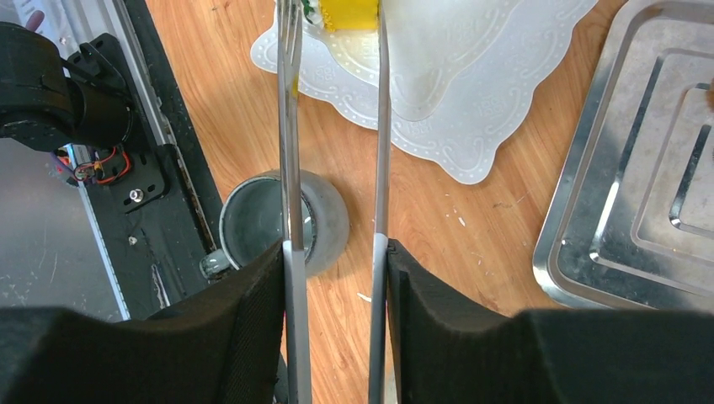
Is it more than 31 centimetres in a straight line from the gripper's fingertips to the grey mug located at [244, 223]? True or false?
False.
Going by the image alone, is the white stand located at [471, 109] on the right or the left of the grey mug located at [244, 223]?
right
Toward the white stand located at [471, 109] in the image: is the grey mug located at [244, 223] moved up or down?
up
